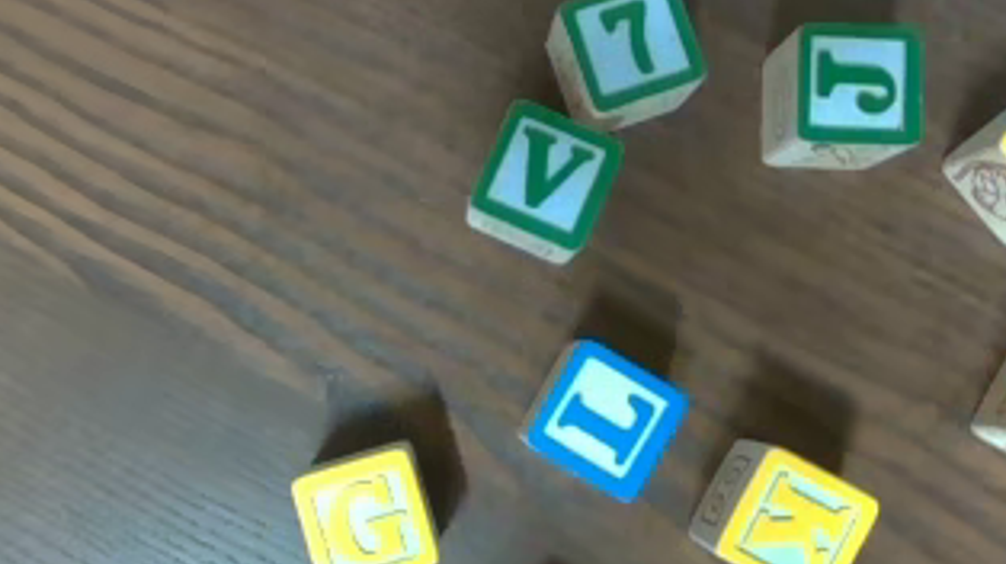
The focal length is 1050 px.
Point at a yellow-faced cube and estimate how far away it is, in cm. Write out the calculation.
Pixel: (363, 517)
Endpoints: (304, 538), (424, 503)
Size in pixels = √((424 − 304)² + (538 − 503)²) = 125 px
True size ≈ 3.1 cm
Depth = focal length × true size ÷ size in pixels = 1050 × 3.1 ÷ 125 = 26.0 cm
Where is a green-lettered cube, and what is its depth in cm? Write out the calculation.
Pixel: (543, 187)
Endpoints: (518, 245), (570, 124)
Size in pixels = √((570 − 518)² + (245 − 124)²) = 132 px
True size ≈ 3.2 cm
Depth = focal length × true size ÷ size in pixels = 1050 × 3.2 ÷ 132 = 25.5 cm
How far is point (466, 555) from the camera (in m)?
0.28
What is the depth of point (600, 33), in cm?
25.9
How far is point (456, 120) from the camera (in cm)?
29.1
